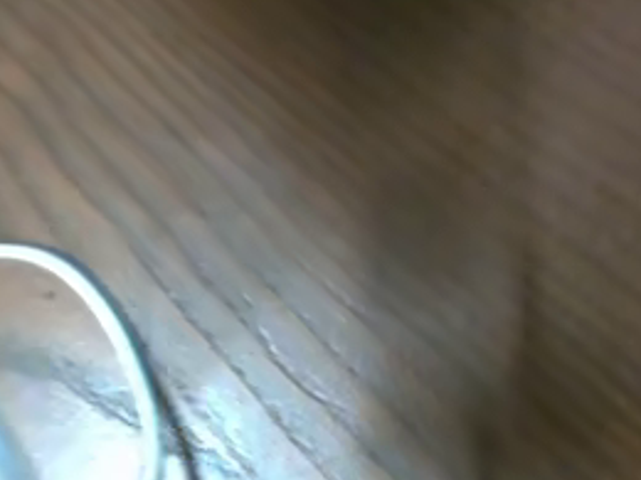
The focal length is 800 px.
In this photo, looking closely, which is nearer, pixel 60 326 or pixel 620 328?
pixel 620 328

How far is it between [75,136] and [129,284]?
0.125 ft

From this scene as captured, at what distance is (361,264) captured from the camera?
0.162 m

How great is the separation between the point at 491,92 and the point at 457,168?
1.6 cm

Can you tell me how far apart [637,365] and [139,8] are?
0.417 feet

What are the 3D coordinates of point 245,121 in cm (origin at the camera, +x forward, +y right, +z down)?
(17.3, -1.6, -2.5)

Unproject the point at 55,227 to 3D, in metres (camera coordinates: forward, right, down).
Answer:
(0.180, -0.062, -0.003)

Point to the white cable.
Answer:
(92,294)

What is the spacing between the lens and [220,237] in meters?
0.170

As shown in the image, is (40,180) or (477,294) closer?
(477,294)

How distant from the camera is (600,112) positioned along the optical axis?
15.7 cm

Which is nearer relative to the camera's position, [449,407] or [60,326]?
[449,407]

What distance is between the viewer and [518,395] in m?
0.152

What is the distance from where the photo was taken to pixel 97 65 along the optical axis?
0.184 m

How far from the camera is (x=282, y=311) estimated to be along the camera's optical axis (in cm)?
16.5

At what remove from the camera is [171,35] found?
7.09 inches

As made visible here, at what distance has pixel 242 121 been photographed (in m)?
0.173

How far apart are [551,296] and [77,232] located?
0.332 feet
